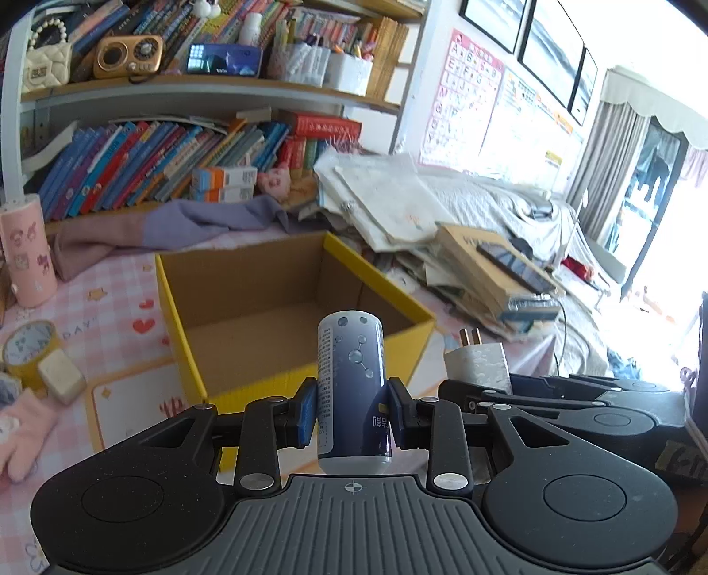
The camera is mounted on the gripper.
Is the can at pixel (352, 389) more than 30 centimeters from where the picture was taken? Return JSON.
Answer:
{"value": false}
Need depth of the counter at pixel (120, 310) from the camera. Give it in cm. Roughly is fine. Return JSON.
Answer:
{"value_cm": 40}
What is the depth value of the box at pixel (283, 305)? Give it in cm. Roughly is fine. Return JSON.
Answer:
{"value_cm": 49}
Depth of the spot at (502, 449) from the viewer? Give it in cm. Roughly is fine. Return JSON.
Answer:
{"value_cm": 7}
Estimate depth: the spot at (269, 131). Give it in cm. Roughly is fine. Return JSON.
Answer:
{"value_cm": 72}
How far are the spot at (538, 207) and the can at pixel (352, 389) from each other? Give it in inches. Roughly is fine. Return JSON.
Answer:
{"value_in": 94}
